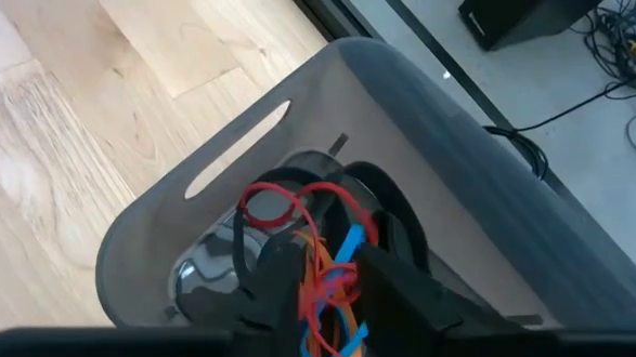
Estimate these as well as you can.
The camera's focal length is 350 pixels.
With the gripper as reference, the grey bin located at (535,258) sits to the right.
For the arm to point straight at the grey bin, its up/down shift in the gripper's own frame is 3.7 centimeters down.
